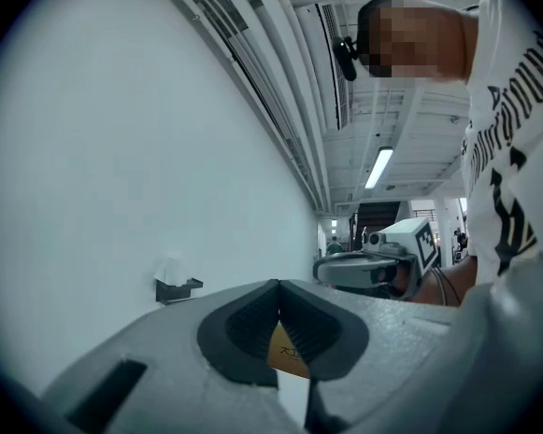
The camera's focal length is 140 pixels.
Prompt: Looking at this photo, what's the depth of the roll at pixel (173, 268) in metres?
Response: 0.49 m

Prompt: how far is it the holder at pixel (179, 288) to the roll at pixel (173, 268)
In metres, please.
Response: 0.09 m

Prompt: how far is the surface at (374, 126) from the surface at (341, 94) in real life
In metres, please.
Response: 0.87 m

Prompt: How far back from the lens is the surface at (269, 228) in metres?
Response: 1.39 m

